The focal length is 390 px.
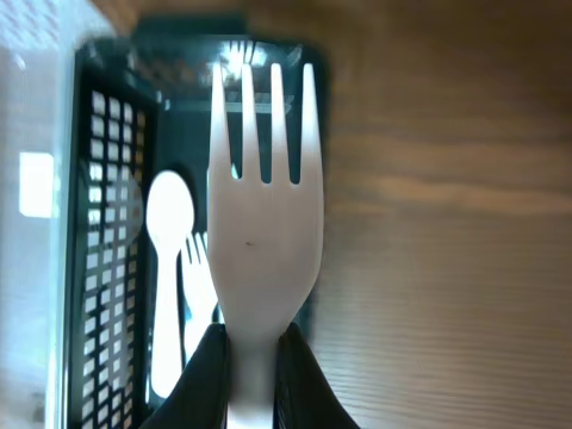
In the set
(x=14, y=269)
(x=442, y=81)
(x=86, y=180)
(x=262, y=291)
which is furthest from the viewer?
(x=14, y=269)

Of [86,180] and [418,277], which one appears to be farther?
[418,277]

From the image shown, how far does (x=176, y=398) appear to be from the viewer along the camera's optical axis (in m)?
0.06

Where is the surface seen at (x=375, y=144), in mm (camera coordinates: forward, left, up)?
(260, -58, 46)

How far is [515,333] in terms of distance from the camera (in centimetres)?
26.3

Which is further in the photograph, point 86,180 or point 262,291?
point 86,180

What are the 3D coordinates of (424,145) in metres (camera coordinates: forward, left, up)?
(0.258, -0.089, 0.044)

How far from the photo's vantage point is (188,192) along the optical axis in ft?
0.84

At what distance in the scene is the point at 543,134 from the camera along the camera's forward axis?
0.25m

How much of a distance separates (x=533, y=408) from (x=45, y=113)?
0.39 metres

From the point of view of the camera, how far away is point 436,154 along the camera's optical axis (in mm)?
258

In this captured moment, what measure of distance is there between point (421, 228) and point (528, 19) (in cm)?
14.3

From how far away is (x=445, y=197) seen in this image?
25.9cm

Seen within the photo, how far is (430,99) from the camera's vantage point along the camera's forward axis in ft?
0.84

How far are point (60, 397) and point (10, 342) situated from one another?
13.9 cm

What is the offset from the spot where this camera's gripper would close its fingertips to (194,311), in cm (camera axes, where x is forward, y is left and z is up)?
(16.9, 5.5, -3.3)

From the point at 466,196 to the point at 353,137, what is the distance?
0.08 metres

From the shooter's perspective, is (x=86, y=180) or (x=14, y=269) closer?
(x=86, y=180)

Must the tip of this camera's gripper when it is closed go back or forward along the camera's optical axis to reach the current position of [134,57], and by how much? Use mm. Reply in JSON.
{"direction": "forward", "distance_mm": 100}

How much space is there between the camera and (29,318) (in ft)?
0.93

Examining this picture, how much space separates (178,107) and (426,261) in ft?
0.64

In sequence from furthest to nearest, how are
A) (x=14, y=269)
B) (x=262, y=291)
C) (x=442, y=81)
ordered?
(x=14, y=269) → (x=442, y=81) → (x=262, y=291)

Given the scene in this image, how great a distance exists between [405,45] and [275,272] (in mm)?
220

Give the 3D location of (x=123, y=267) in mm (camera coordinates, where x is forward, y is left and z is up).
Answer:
(238, 104, -34)

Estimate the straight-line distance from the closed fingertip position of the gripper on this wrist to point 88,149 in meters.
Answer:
0.15

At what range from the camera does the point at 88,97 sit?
0.626 feet

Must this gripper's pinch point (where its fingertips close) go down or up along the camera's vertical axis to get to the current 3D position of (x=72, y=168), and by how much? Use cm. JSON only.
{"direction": "up", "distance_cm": 5.7}
